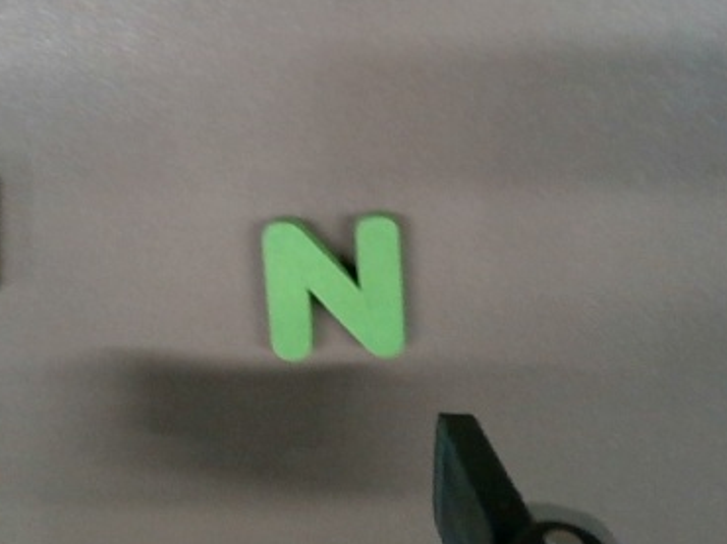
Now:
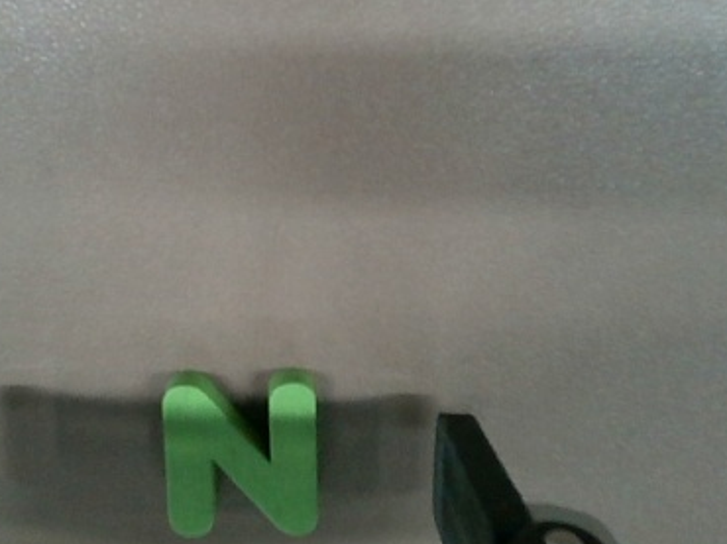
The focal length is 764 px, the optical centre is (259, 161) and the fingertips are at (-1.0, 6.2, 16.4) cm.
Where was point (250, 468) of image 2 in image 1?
[342, 295]
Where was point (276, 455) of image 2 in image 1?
[364, 282]
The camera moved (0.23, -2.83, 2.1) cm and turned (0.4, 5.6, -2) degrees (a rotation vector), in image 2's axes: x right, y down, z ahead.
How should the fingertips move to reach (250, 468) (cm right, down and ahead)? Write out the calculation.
Match in image 1: (342, 295)
Lens distortion: small
With the camera's turn undone = (342, 295) rotated by (-0.4, -5.6, 2) degrees = (262, 301)
Shift in y = 301 − 468 = -167 px
Pixels from centre = 301 − 161 = 140 px
Depth = (focal length × move down − pixels from centre × move ahead) ÷ shift = (764 × (-2.83) − 140 × 2.1) ÷ (-167) = (-2162.12 − 294) ÷ (-167) = -2456.12 ÷ (-167) = 14.7 cm
Right of the camera = (x − centre x) × depth ÷ focal length = (250 − 259) × 14.7 ÷ 764 = -0.2 cm
Down from the camera = (y − centre y) × depth ÷ focal length = (468 − 161) × 14.7 ÷ 764 = 5.9 cm
From the fingertips = (right, down, depth) − fingertips = (-0.2, 5.9, 14.7) − (-1.0, 6.2, 16.4) = (0.8, -0.3, -1.7) cm
Between the fingers? yes
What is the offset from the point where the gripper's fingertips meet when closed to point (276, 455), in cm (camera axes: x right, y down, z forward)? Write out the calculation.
Match in image 1: (364, 282)
Lens distortion: small
With the camera's turn undone = (364, 282) rotated by (-0.4, -5.6, 2) degrees = (284, 289)
Shift in y = 289 − 455 = -166 px
Pixels from centre = 289 − 161 = 128 px
Depth = (focal length × move down − pixels from centre × move ahead) ÷ shift = (764 × (-2.83) − 128 × 2.1) ÷ (-166) = (-2162.12 − 268.8) ÷ (-166) = -2430.92 ÷ (-166) = 14.6 cm
Right of the camera = (x − centre x) × depth ÷ focal length = (276 − 259) × 14.6 ÷ 764 = 0.3 cm
Down from the camera = (y − centre y) × depth ÷ focal length = (455 − 161) × 14.6 ÷ 764 = 5.6 cm
From the fingertips = (right, down, depth) − fingertips = (0.3, 5.6, 14.6) − (-1.0, 6.2, 16.4) = (1.3, -0.6, -1.8) cm
Between the fingers? yes
